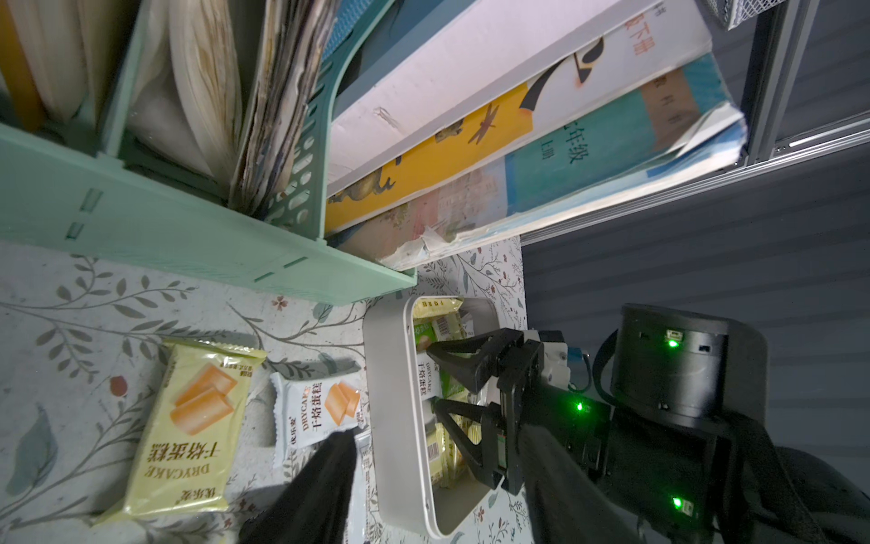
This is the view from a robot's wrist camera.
[request] To crop this photo so the white packet near (x=321, y=409) is cut out but the yellow packet near (x=189, y=423) stays in, which side should be trimmed: right or left?
[reply] right
[request] To slide the yellow packet near (x=189, y=423) away from the white packet near (x=321, y=409), which way should I push it, left or right, from the camera's view?
[reply] left
